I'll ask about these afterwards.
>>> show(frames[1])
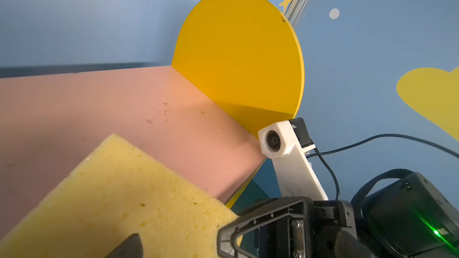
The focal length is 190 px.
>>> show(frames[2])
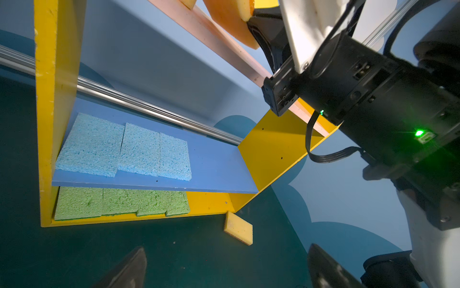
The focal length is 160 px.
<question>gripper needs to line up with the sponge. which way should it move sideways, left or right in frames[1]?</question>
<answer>Left.</answer>
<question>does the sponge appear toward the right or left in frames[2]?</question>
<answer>Left.</answer>
